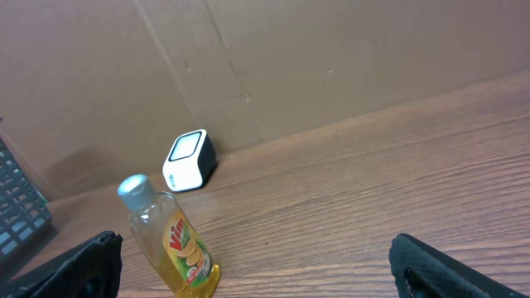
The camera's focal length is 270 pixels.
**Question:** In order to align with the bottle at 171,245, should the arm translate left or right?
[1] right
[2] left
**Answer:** [2] left

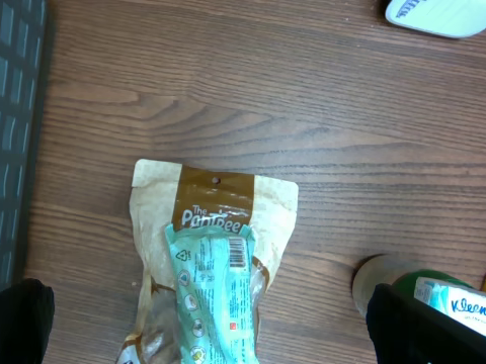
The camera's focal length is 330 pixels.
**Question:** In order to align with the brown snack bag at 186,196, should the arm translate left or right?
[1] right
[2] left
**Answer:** [2] left

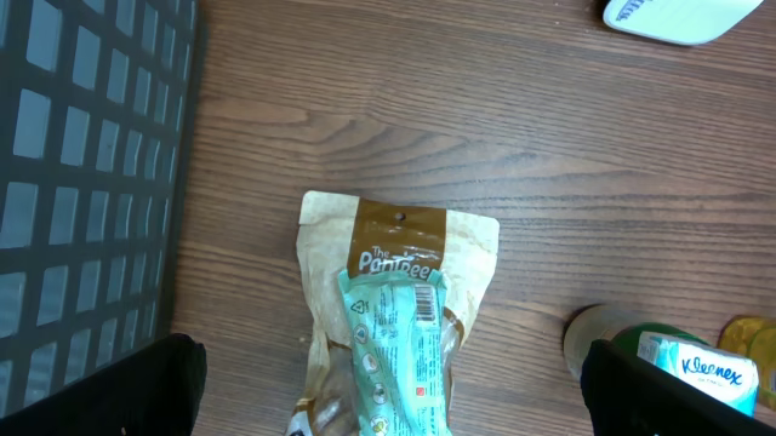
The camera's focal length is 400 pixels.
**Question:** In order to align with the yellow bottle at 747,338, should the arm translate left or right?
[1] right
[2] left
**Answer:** [1] right

